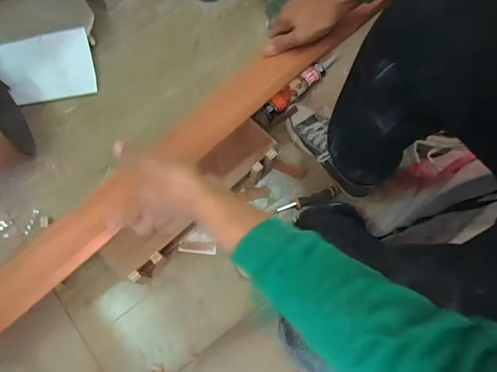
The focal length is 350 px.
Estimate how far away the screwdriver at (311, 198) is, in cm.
85.5
